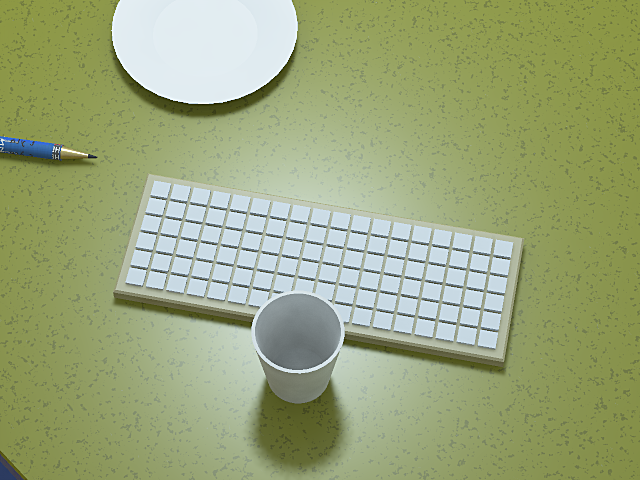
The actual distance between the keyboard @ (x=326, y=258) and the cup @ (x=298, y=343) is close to 0.09 metres.
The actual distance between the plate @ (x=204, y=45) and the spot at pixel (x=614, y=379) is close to 0.52 metres.
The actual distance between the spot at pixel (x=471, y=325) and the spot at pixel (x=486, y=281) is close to 0.05 metres.
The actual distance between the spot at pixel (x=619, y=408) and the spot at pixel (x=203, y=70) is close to 0.52 metres.
